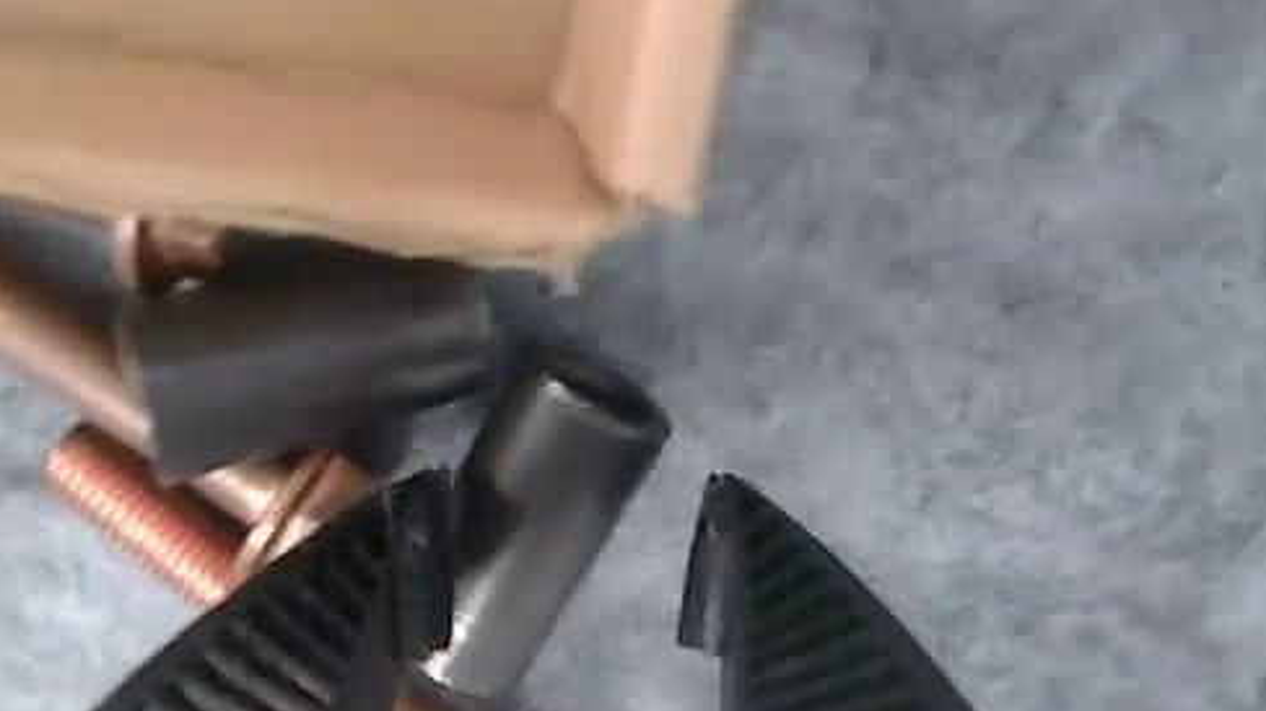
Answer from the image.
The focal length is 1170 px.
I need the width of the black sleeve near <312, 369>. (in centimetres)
1.7 centimetres
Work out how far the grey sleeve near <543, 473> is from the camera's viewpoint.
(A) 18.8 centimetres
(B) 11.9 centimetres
B
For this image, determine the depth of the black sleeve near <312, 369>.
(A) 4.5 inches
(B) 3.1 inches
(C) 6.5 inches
A
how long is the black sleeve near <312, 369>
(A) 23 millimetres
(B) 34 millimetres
B
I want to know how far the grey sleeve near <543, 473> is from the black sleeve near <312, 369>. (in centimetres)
2.5 centimetres
